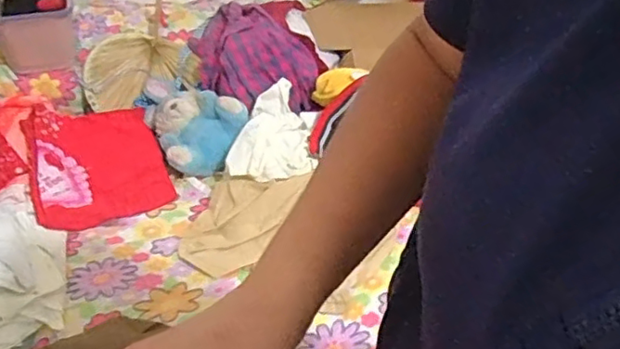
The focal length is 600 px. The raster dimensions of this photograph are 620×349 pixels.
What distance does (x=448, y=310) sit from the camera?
0.261 metres

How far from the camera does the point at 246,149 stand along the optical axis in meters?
1.281

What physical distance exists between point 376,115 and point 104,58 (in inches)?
49.69

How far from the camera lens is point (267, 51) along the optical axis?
136.2 centimetres

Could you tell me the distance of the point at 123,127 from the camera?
140.6cm

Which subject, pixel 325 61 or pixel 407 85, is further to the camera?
pixel 325 61

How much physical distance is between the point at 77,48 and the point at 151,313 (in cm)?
75.9

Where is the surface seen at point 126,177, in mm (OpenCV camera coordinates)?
(-397, 7, 1307)

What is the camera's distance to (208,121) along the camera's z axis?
133.7 centimetres

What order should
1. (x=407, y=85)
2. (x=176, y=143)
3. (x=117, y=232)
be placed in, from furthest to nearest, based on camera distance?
(x=176, y=143), (x=117, y=232), (x=407, y=85)

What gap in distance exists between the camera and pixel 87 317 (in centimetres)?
105.5

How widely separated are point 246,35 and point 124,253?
553 millimetres

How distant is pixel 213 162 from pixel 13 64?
0.528 m

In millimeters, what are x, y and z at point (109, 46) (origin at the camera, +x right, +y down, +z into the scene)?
(-496, -315, 1487)

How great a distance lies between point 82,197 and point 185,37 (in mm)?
525

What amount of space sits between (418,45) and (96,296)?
90.7cm

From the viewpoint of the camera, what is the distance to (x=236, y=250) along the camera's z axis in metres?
1.153

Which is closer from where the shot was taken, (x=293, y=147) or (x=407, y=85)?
(x=407, y=85)

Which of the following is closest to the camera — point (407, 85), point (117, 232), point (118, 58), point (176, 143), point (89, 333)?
point (407, 85)

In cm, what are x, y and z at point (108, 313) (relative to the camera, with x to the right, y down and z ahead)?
(-35.6, 24.5, 106.5)

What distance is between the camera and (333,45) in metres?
1.657

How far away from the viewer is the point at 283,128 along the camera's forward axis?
4.283ft

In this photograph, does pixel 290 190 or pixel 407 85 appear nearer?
pixel 407 85
